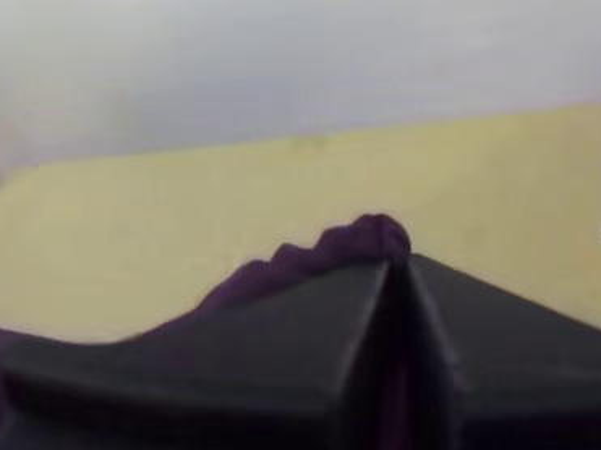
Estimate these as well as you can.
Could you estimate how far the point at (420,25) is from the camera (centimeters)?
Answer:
Roughly 56 centimeters.
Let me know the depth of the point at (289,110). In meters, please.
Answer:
Roughly 0.72 meters.
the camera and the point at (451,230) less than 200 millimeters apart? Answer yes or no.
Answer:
No.
